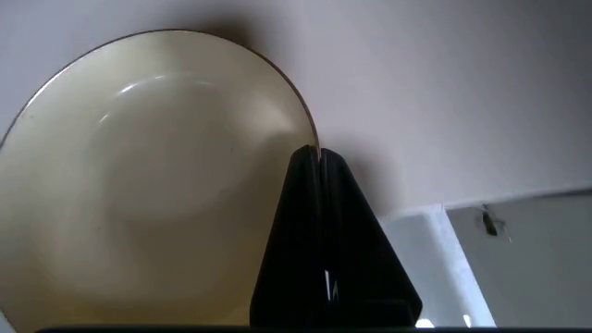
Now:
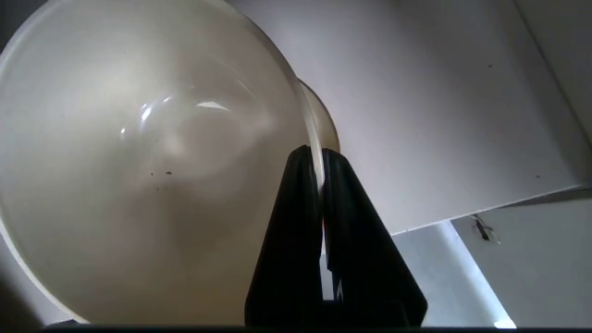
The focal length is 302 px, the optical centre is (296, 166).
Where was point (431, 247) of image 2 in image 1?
[416, 237]
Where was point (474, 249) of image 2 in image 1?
[470, 243]
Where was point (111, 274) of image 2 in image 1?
out of view
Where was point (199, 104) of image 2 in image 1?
out of view
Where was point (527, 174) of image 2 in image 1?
out of view
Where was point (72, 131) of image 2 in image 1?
out of view
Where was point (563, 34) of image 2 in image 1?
out of view
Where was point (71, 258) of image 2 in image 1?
out of view
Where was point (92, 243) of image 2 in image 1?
out of view
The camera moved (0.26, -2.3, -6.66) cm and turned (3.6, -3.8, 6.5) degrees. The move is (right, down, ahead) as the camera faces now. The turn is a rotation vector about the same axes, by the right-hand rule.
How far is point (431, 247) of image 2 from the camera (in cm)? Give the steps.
In image 1: (416, 237)
Lens distortion: small
Corrected for the turn = (416, 237) rotated by (-3.6, 3.8, -6.5) degrees = (451, 244)
Disparity in x = 451 - 431 = 20 px
Pixels from centre = 451 - 296 = 155 px
Depth = (focal length * move right - pixels from centre * move ahead) / disparity = (302 * 0.26 - 155 * (-6.66)) / 20 = (78.52 - (-1032.3)) / 20 = 1110.82 / 20 = 55.5 cm
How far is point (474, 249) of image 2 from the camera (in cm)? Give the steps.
In image 1: (470, 243)
Lens distortion: small
Corrected for the turn = (470, 243) rotated by (-3.6, 3.8, -6.5) degrees = (510, 245)
Disparity in x = 510 - 474 = 36 px
Pixels from centre = 510 - 296 = 214 px
Depth = (focal length * move right - pixels from centre * move ahead) / disparity = (302 * 0.26 - 214 * (-6.66)) / 36 = (78.52 - (-1425.24)) / 36 = 1503.76 / 36 = 41.8 cm
